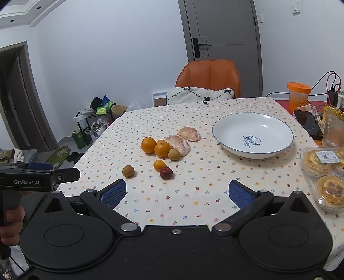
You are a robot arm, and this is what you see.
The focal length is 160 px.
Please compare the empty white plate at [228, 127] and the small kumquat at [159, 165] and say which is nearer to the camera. Should be the small kumquat.
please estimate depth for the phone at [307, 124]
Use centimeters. Estimated at 37.7 cm.
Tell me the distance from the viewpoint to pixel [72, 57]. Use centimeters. Close to 169.2 cm.
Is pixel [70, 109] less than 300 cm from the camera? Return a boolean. True
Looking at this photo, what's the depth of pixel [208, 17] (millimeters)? It's about 1381 mm away.
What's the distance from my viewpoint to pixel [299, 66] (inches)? Its depth is about 34.0 in.
